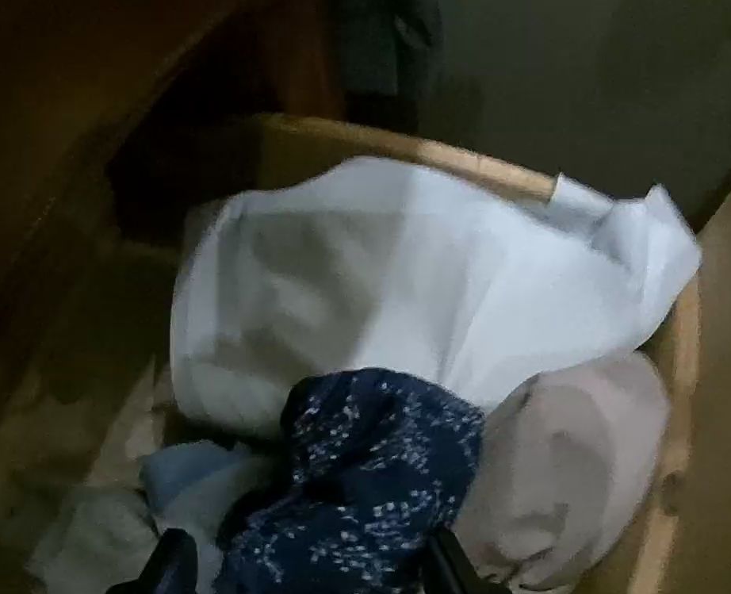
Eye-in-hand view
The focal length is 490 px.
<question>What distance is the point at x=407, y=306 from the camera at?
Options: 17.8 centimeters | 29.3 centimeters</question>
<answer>17.8 centimeters</answer>
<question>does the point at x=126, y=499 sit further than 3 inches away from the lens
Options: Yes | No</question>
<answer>Yes</answer>
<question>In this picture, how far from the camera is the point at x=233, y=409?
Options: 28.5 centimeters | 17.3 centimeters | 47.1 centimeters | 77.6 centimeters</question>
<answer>17.3 centimeters</answer>
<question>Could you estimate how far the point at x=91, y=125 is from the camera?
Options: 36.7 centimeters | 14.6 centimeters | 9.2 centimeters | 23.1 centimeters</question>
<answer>9.2 centimeters</answer>
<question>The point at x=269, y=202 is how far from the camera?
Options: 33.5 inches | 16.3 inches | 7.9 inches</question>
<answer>7.9 inches</answer>
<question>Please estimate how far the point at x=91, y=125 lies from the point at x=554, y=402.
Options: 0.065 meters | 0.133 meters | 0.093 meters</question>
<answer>0.133 meters</answer>
